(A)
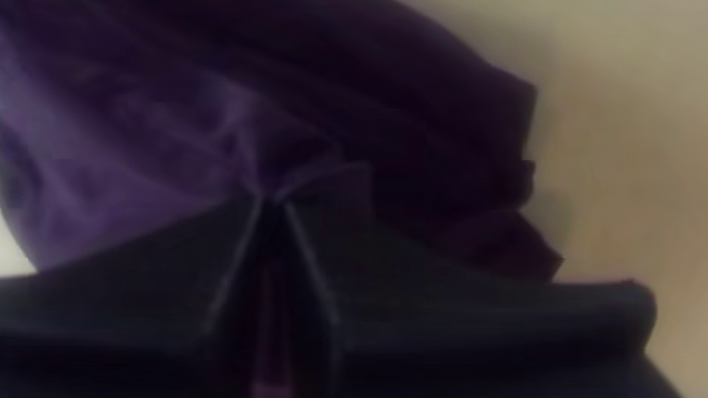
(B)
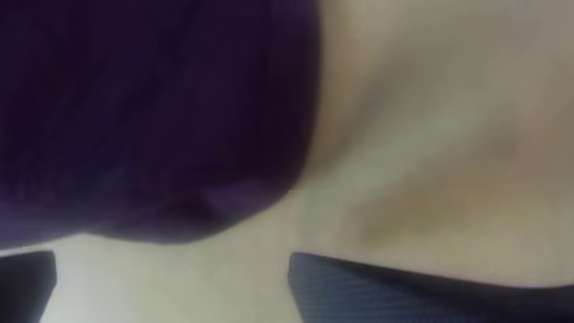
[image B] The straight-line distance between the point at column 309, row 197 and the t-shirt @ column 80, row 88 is 82 mm.
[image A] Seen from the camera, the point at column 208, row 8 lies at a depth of 186 mm.
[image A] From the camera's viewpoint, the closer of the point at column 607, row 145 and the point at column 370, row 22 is the point at column 370, row 22.
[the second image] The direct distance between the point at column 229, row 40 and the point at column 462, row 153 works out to 80 mm.
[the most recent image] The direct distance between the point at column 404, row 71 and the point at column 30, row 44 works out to 129 mm.
